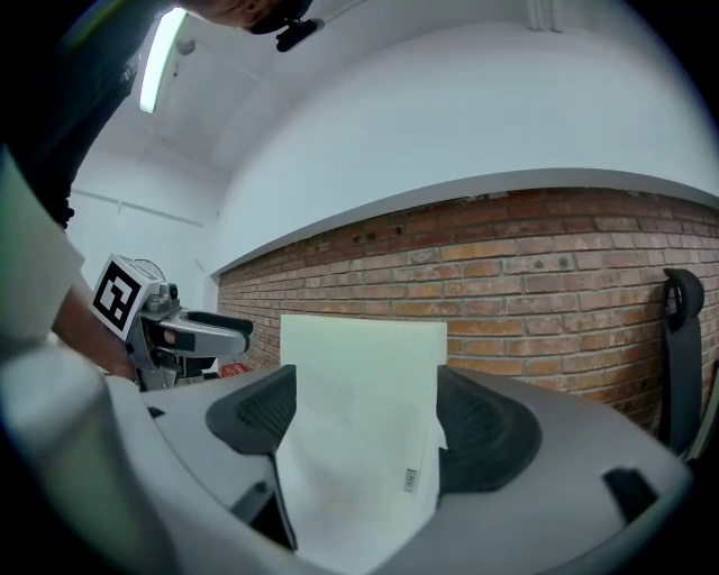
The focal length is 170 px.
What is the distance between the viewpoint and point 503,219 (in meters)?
0.423

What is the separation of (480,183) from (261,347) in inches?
57.87

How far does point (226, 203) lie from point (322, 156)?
2.089 metres

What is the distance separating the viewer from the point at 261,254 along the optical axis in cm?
110.8

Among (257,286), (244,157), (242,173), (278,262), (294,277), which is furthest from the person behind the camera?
(244,157)

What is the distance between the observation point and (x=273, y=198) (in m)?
0.944

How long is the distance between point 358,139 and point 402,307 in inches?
28.75

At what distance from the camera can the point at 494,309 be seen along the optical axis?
0.420 metres

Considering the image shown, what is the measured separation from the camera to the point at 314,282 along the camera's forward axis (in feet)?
2.765

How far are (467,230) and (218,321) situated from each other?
667 millimetres

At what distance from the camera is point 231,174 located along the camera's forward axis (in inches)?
85.47

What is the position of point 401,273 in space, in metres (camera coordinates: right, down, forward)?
(0.144, -0.044, 0.597)

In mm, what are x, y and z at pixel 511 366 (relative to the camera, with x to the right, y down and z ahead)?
(435, 235, 368)

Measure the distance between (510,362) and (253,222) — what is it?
157.2 cm

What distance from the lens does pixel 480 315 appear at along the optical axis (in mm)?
442

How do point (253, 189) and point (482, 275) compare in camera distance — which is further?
point (253, 189)

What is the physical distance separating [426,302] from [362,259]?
31.0 cm

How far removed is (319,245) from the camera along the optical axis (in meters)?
0.852

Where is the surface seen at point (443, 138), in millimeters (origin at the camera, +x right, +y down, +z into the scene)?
(262, -473, 412)

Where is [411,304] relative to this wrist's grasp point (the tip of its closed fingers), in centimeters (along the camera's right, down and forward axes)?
(17.8, 1.2, 45.6)

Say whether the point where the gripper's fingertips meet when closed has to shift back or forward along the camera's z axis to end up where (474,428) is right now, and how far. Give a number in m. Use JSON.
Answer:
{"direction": "back", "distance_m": 0.059}

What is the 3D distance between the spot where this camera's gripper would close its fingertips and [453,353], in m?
0.490

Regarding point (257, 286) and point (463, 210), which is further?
point (257, 286)

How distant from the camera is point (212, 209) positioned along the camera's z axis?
1.957 meters

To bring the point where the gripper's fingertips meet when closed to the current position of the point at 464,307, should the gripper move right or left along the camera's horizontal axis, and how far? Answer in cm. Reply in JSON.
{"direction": "right", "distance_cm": 32.1}

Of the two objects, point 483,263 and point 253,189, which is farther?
point 253,189

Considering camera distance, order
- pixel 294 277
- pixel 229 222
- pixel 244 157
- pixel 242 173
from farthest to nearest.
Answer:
pixel 244 157
pixel 242 173
pixel 229 222
pixel 294 277
